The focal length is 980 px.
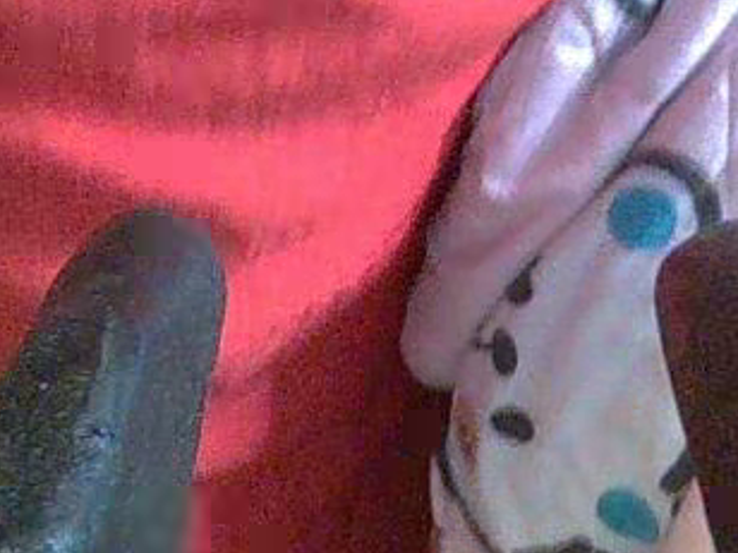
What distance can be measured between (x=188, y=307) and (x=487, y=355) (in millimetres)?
357

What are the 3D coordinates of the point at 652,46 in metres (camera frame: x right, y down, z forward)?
(0.113, -0.092, 0.380)

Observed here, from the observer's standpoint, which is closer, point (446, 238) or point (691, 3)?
point (691, 3)

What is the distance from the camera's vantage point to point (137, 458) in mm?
71

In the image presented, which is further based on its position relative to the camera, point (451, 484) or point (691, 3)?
point (451, 484)

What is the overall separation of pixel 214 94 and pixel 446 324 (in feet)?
0.861

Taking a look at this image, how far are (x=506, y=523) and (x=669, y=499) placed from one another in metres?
0.082

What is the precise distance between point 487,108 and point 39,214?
0.725 feet

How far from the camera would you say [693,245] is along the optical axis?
101mm

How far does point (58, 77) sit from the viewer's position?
18.5 centimetres

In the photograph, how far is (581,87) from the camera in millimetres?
383

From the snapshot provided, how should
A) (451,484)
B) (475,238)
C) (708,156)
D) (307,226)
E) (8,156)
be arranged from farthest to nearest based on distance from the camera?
(451,484) > (475,238) > (708,156) > (307,226) > (8,156)

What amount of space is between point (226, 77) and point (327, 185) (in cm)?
9.8

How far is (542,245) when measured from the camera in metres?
0.405

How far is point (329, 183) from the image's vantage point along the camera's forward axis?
0.311m

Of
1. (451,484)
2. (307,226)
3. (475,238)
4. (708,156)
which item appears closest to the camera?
(307,226)

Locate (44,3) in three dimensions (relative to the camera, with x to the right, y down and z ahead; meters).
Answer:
(-0.058, -0.048, 0.167)

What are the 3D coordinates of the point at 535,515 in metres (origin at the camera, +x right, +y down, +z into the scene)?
(0.074, 0.107, 0.439)

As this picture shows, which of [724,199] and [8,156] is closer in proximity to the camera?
[8,156]

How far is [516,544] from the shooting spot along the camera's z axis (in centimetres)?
45.0

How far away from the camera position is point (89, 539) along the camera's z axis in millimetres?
61

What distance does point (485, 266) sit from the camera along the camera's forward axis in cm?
42.7
